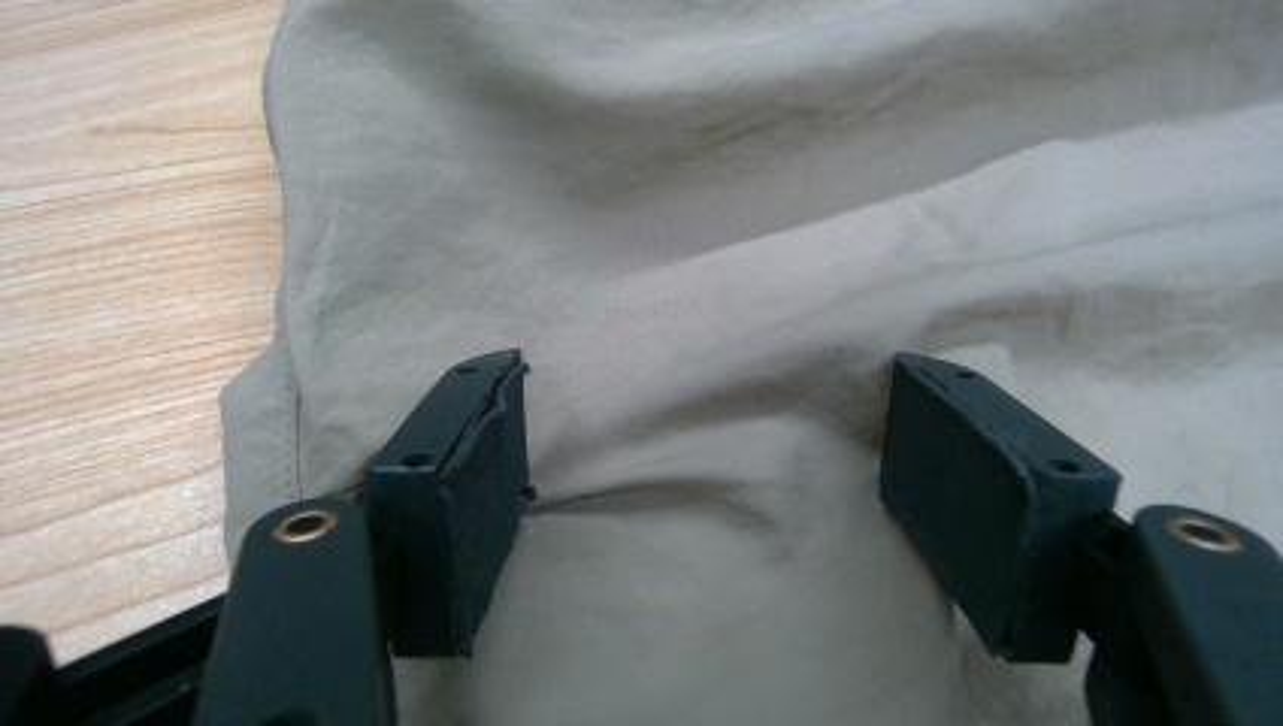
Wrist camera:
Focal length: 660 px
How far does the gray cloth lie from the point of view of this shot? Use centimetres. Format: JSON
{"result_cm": 13.5}
